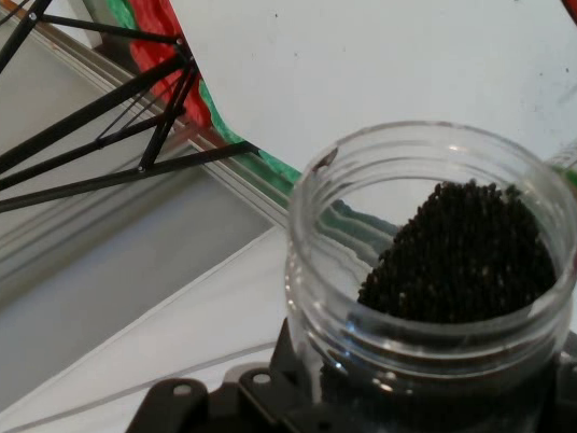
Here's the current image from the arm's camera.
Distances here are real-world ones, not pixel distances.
The distance separating the spot at (205, 184) and the spot at (557, 86) is roughly 84.8 centimeters.
The distance separating the spot at (576, 41) and the spot at (104, 226) is roughly 89.8 centimeters.
The distance separating the spot at (284, 19) and the spot at (97, 120) is roughly 93.7 centimeters.
Measured from the camera, the farther of the spot at (97, 120) and the spot at (284, 19) is the spot at (97, 120).
From the lens, the spot at (557, 86) is about 34.3 centimeters away.
From the viewpoint of this photo, the spot at (205, 184) is 114.1 centimeters away.
From where the picture was taken, the spot at (341, 70) is about 51.9 centimeters away.
